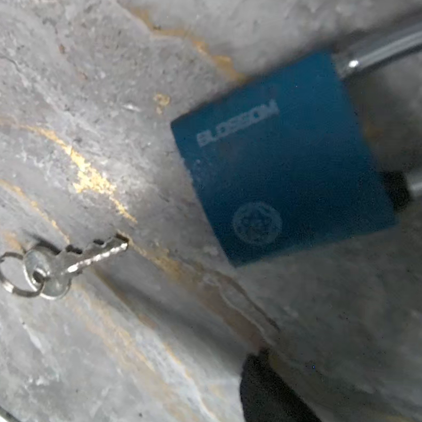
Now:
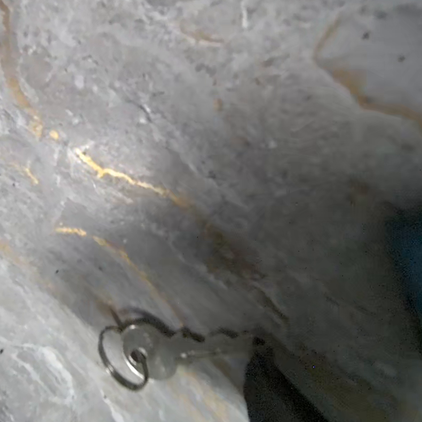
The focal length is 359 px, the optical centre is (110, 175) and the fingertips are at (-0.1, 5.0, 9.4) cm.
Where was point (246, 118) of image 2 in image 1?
[82, 57]
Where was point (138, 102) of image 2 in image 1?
[9, 57]
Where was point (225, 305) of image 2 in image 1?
[94, 219]
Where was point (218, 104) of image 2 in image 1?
[61, 48]
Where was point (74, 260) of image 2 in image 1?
out of view
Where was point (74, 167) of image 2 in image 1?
out of view
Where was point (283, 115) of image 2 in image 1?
[105, 50]
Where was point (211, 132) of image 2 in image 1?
[61, 73]
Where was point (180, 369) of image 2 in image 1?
[73, 284]
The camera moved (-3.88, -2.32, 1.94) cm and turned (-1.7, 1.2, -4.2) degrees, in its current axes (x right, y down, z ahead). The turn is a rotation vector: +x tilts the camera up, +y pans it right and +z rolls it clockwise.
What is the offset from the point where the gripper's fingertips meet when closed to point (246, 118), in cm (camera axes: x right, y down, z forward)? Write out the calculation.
Match in image 1: (82, 57)
Lens distortion: small
Without the rotation = (82, 57) rotated by (1.7, -1.2, 4.2) degrees = (83, 43)
Parallax in x = 83 - 246 = -163 px
Pixels from centre = 83 - 110 = -27 px
Depth = (focal length * move right - pixels from centre * move ahead) / parallax = (359 * (-3.88) - (-27) * 1.94) / (-163) = (-1392.92 - (-52.38)) / (-163) = -1340.54 / (-163) = 8.2 cm
Right of the camera = (x - centre x) * depth / focal length = (246 - 110) * 8.2 / 359 = 3.1 cm
Down from the camera = (y - centre y) * depth / focal length = (118 - 175) * 8.2 / 359 = -1.3 cm
Offset = (right, down, depth) - fingertips = (3.1, -1.3, 8.2) - (-0.1, 5.0, 9.4) = (3.2, -6.3, -1.2) cm
Would the fingertips close on that exact spot? no
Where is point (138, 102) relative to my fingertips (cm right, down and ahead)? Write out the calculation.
Match in image 1: (9, 57)
Lens distortion: small
Without the rotation = (9, 57) rotated by (1.7, -1.2, 4.2) degrees = (9, 37)
Parallax in x = 9 - 138 = -129 px
Pixels from centre = 9 - 110 = -101 px
Depth = (focal length * move right - pixels from centre * move ahead) / parallax = (359 * (-3.88) - (-101) * 1.94) / (-129) = (-1392.92 - (-195.94)) / (-129) = -1196.98 / (-129) = 9.3 cm
Right of the camera = (x - centre x) * depth / focal length = (138 - 110) * 9.3 / 359 = 0.7 cm
Down from the camera = (y - centre y) * depth / focal length = (102 - 175) * 9.3 / 359 = -1.9 cm
Offset = (right, down, depth) - fingertips = (0.7, -1.9, 9.3) - (-0.1, 5.0, 9.4) = (0.8, -6.9, -0.1) cm
Would the fingertips close on that exact spot? no
